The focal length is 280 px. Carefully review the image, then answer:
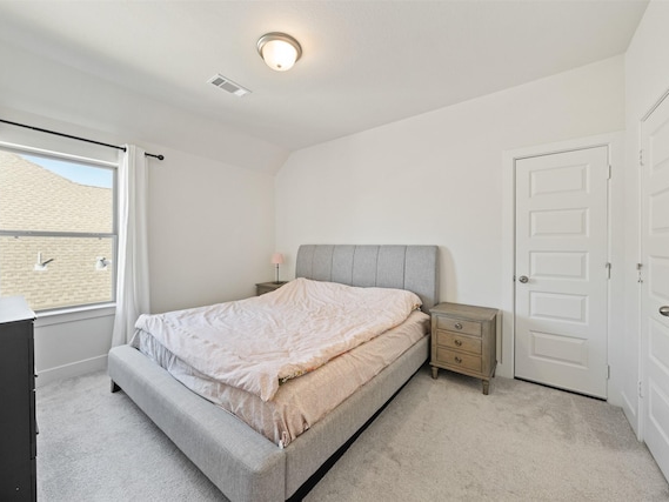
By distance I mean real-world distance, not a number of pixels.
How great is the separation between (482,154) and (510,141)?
243 millimetres

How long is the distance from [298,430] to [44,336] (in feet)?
8.87

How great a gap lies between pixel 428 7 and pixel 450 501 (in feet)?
8.94

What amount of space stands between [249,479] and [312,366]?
1.77ft

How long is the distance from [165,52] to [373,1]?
1549mm

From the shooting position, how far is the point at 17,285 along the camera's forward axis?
240 centimetres

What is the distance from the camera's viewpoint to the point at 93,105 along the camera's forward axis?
8.28 ft

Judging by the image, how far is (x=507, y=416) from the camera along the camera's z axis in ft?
6.97

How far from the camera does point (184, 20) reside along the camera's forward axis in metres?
1.79

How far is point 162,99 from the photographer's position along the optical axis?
2.80 metres

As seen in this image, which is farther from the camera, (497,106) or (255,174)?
(255,174)

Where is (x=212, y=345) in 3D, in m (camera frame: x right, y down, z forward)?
(-0.78, 0.59, 1.76)

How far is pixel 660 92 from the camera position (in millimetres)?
1637

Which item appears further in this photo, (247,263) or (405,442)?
(247,263)

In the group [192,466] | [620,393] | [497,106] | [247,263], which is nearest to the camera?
[192,466]

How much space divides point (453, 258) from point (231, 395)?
2.46 m

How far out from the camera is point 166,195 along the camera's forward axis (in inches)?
130

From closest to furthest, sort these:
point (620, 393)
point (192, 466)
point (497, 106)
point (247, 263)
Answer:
point (192, 466), point (620, 393), point (497, 106), point (247, 263)

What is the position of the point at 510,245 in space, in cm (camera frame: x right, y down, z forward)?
(163, -5, 268)

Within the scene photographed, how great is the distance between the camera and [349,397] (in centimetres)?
164

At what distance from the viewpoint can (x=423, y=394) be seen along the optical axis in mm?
2418

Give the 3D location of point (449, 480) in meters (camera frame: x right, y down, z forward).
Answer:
(0.62, 1.24, 1.54)

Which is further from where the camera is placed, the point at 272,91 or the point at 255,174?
the point at 255,174
